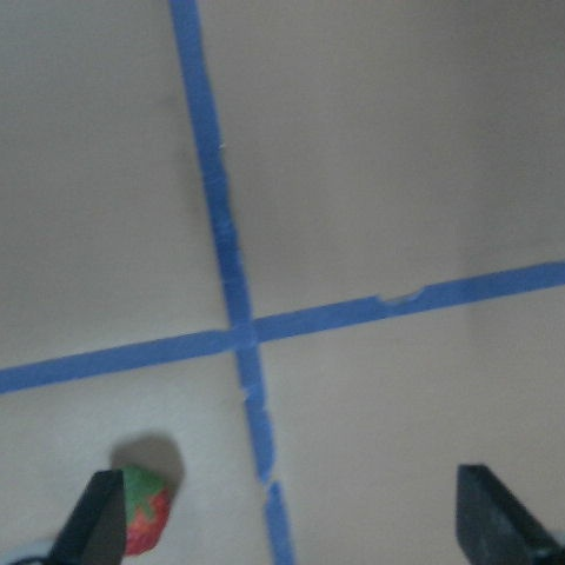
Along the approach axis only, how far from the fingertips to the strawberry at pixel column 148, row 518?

3.8 centimeters

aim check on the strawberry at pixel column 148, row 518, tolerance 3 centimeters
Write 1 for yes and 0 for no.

0

